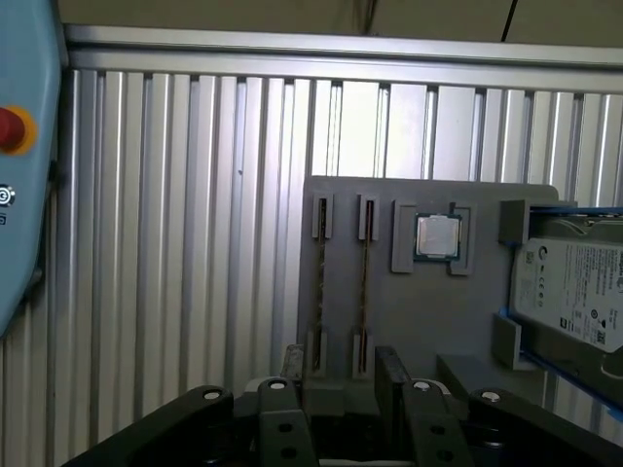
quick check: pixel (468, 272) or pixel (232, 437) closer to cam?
Pixel (232, 437)
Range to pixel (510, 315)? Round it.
Around 12 inches
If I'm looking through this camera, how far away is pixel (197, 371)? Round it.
Around 13 inches
